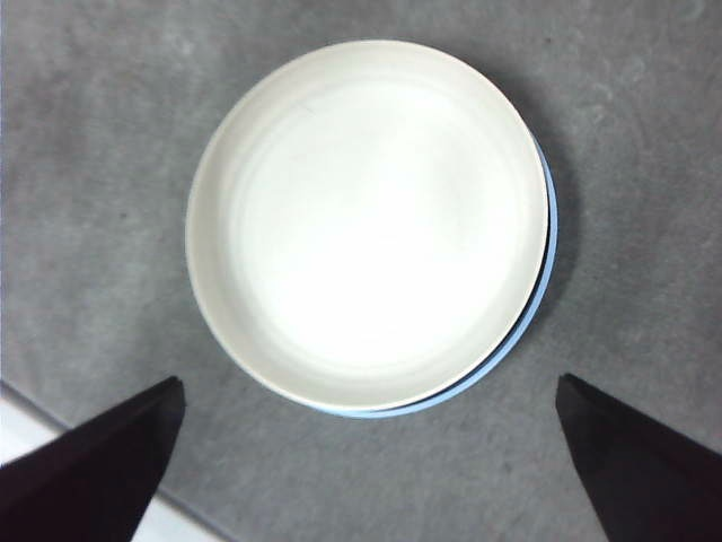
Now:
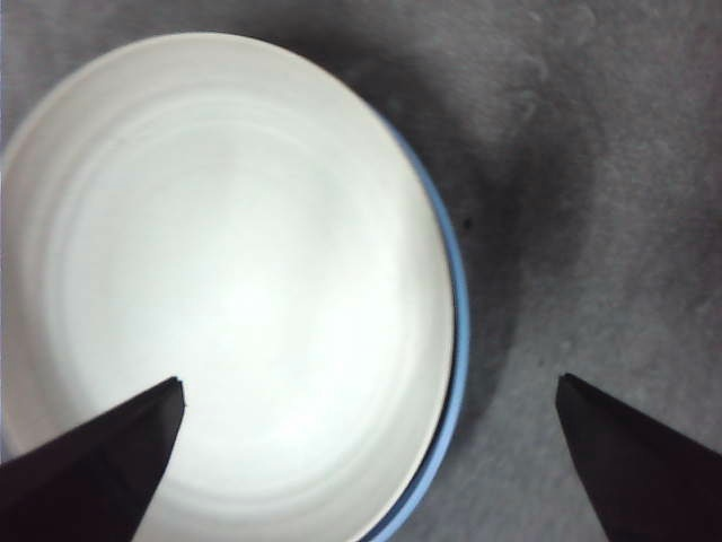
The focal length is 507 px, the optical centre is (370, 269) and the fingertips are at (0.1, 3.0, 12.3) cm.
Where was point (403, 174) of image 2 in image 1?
[530, 155]
